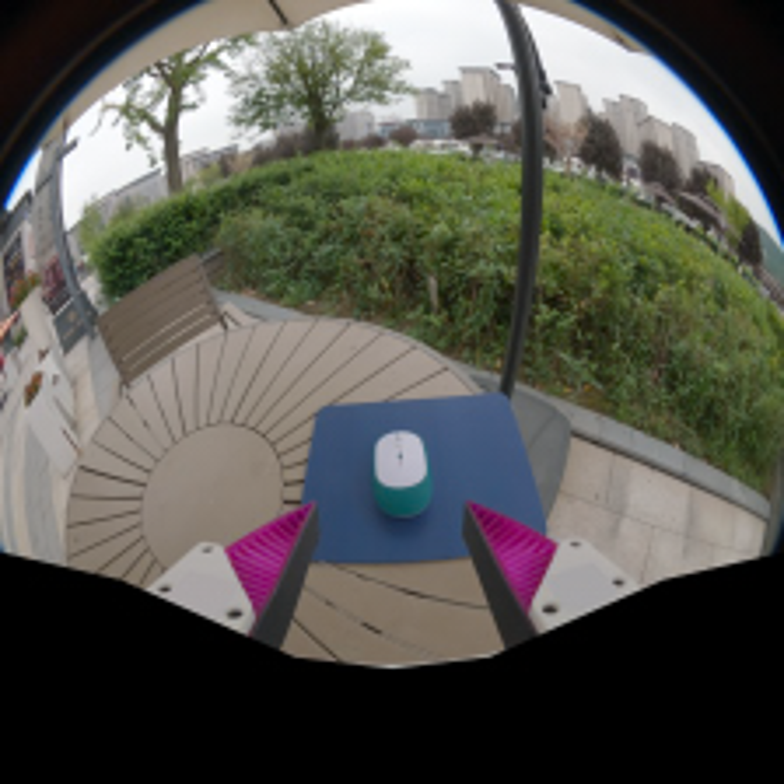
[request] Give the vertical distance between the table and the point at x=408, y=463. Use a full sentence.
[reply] The point at x=408, y=463 is 36 mm above the table.
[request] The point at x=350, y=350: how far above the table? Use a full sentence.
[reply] The point at x=350, y=350 is 0 mm above the table.
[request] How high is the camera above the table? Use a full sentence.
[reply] The camera is 302 mm above the table.
